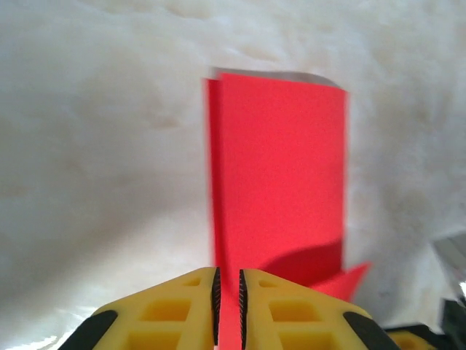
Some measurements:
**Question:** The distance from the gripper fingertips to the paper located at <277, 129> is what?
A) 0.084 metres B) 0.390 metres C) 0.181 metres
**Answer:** A

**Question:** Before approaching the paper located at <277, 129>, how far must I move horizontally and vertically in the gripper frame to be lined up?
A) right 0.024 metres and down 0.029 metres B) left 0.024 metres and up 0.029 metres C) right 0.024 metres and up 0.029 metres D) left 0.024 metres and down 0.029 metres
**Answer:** C

